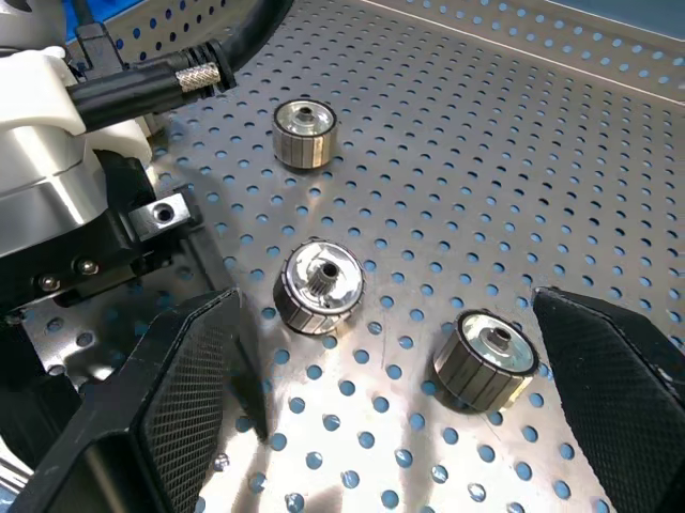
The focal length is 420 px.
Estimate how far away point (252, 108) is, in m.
0.270
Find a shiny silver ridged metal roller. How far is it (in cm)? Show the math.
Position in the image: (305, 123)
Endpoints: (273, 131), (334, 136)
Span in the image = sqrt((334 - 273)^2 + (136 - 131)^2) = 61 px
Physical span ≈ 3.3 cm
Distance from the camera = focal length * physical span / span in the image = 420 * 3.3 / 61 = 22.7 cm
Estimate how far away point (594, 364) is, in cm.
7.8
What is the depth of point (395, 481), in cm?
15.6
